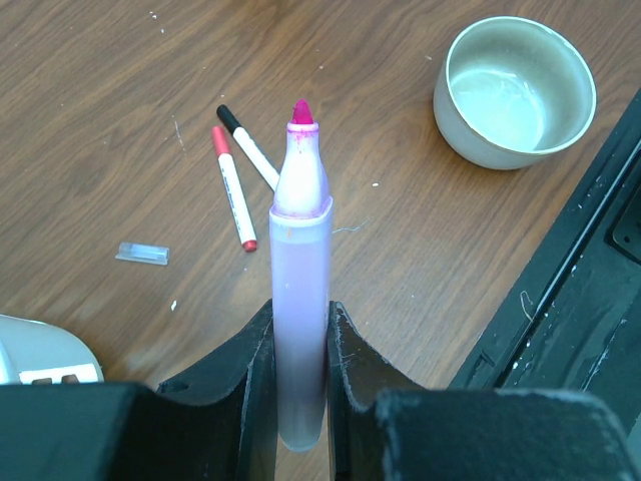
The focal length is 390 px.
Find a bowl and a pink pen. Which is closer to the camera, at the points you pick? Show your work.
Bowl: at (515, 92), depth ≈ 41.0 cm
Pink pen: at (301, 210), depth ≈ 9.0 cm
Depths: 9.0 < 41.0
Answer: pink pen
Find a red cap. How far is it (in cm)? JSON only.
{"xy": [218, 137], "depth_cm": 36.4}
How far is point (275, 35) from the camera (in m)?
0.409
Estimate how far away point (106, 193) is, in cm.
34.9
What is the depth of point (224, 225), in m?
0.353
